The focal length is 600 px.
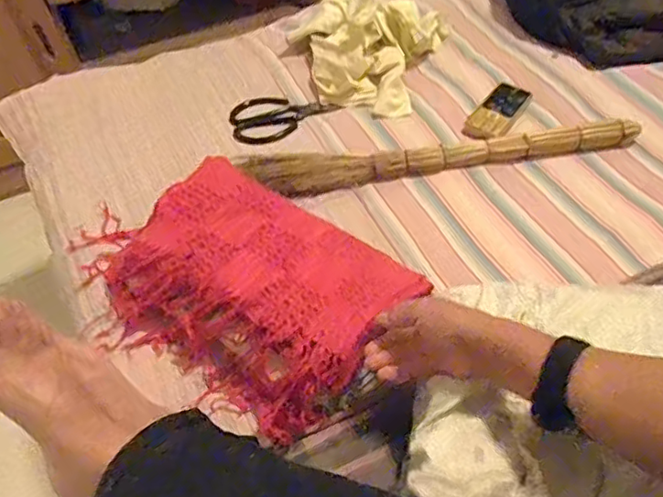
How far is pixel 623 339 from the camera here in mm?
548

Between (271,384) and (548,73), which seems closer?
(271,384)

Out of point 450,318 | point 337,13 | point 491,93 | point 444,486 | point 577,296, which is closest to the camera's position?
point 444,486

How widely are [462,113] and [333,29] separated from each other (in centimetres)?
26.8

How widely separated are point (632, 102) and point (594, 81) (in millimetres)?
68

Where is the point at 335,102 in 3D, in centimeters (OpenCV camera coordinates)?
(0.8, -22.4, 94.1)

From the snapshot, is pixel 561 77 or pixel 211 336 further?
pixel 561 77

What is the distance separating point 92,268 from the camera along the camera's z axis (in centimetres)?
79.9

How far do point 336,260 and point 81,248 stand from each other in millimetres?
368

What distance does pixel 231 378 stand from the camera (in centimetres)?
68.0

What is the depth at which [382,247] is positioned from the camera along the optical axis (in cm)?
77.7

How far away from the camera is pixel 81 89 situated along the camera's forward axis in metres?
1.052

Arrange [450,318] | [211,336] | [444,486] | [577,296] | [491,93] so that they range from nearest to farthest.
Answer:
1. [444,486]
2. [450,318]
3. [577,296]
4. [211,336]
5. [491,93]

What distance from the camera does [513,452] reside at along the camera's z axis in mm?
478

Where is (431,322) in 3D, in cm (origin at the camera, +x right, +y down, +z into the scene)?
(9.0, 6.6, 53.1)

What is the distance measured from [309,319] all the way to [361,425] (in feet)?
0.396

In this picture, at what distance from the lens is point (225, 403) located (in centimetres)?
66.9

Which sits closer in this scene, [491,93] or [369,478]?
[369,478]

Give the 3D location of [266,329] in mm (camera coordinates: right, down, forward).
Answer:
(-69, 86, 641)

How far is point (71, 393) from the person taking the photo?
0.555 meters

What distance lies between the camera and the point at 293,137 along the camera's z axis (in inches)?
36.08

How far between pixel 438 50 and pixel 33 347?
0.740 metres

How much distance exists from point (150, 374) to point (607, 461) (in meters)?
0.520
